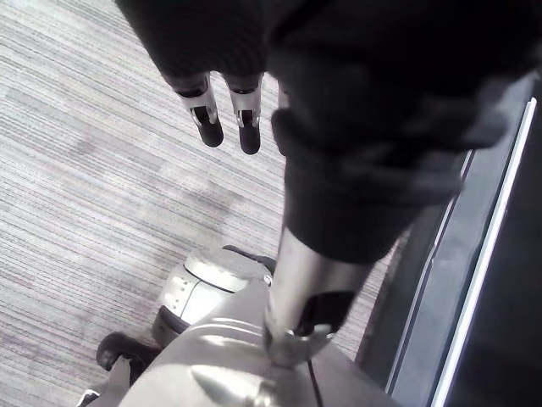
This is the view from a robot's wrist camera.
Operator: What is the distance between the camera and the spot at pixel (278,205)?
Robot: approximately 55.2 cm
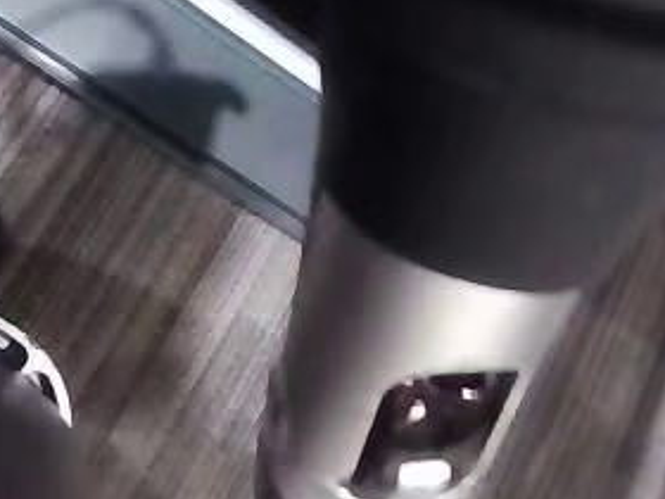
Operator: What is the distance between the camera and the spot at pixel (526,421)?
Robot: approximately 71.9 cm
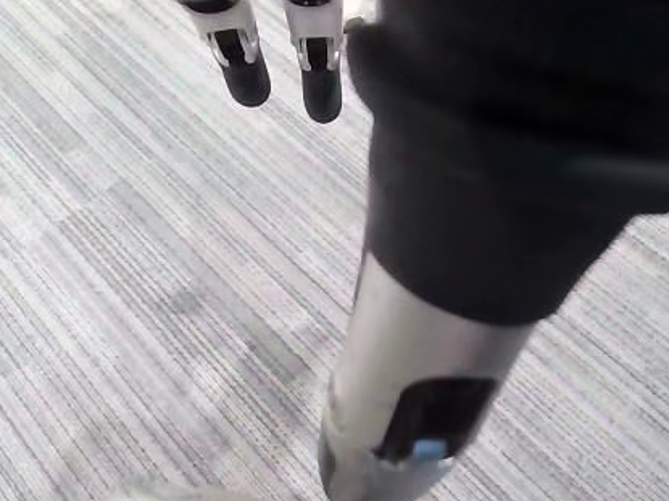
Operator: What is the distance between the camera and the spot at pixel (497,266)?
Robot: approximately 5.9 cm
